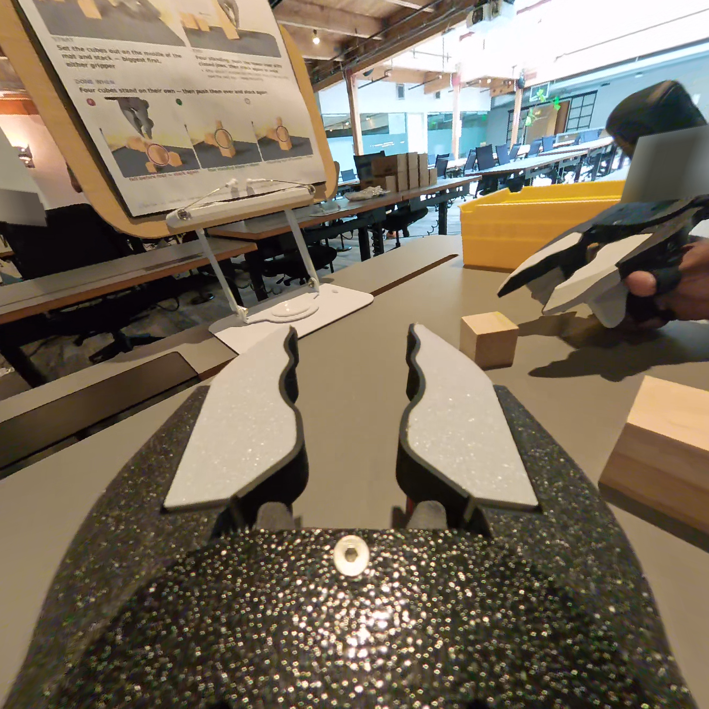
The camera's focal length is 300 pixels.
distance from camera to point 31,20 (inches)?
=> 10.9 in
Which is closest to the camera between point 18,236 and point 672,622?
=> Point 672,622
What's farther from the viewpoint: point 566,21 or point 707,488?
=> Point 566,21
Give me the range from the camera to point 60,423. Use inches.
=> 11.9 in
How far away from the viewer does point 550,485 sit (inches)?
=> 2.6 in
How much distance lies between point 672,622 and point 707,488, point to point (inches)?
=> 2.4 in
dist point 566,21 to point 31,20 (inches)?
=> 312.9 in
